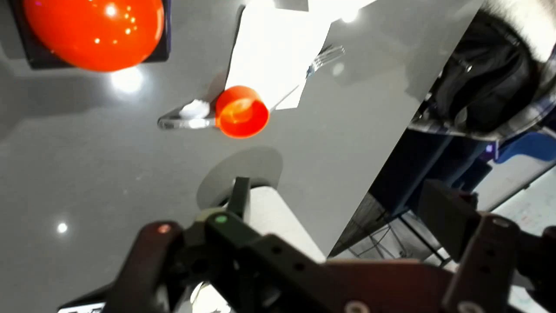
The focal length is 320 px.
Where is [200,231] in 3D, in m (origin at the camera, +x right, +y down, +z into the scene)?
(-0.028, 0.027, 0.114)

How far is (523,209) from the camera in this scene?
3.636 m

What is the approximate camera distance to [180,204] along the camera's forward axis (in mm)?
568

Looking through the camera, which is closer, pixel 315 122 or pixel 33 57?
pixel 33 57

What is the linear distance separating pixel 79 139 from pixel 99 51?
204mm

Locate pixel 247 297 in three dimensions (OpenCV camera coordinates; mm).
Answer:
(-9, 43, 98)

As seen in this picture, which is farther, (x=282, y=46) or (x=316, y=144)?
(x=316, y=144)

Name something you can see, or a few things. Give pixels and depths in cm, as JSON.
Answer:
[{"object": "glossy red ball", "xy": [95, 30], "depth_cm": 20.8}, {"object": "metal fork", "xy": [326, 58], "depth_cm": 51.8}, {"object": "smooth white cylinder", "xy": [278, 221], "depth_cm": 60.8}, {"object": "flat white sheet", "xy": [273, 47], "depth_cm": 43.9}, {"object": "round orange-red measuring cup", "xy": [243, 114], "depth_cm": 46.6}, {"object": "smooth gray counter", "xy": [130, 174], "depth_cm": 45.7}]

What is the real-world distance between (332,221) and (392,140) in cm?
34.5

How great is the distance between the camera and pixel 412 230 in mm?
3401

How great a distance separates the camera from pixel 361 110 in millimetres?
691

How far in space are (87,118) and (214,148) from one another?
0.628ft

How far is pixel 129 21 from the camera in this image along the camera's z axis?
217mm

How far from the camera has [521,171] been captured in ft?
11.539

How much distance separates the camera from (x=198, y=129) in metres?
0.469

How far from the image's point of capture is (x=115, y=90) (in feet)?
1.188

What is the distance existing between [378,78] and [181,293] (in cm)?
61.7

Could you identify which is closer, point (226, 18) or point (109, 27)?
point (109, 27)
